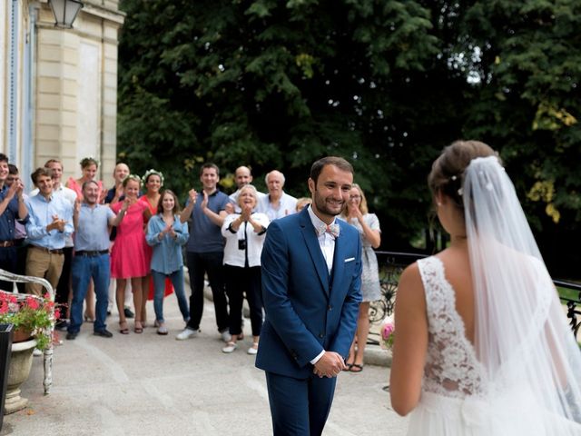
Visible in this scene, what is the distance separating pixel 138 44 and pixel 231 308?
1361 cm

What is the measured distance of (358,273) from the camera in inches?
163

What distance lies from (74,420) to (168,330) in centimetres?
367

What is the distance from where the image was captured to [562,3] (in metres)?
17.0

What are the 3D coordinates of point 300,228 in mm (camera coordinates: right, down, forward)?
(53, 58, 3877)

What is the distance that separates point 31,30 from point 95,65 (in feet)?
6.03

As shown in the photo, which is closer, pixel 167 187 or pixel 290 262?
pixel 290 262

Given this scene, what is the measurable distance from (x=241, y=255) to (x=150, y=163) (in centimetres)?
1101

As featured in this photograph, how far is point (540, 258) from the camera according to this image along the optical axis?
255 cm

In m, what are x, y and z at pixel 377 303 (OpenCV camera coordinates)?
(1.27, 1.26, 10.19)

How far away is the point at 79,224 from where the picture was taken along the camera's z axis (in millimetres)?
8531

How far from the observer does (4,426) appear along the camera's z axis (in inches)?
217

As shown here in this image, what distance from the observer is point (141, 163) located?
18766mm

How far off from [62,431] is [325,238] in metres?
2.93

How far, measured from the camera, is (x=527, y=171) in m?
18.0

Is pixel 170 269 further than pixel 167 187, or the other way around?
pixel 167 187

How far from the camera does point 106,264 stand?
28.5ft

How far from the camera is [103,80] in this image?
595 inches

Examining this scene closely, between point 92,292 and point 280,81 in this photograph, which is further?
point 280,81

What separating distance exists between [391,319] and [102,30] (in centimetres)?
1100

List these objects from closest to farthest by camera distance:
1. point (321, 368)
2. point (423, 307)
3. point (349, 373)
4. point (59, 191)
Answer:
point (423, 307) < point (321, 368) < point (349, 373) < point (59, 191)

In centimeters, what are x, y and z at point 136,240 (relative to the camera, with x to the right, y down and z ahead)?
(-205, 30, 926)

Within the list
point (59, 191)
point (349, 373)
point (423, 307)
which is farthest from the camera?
point (59, 191)
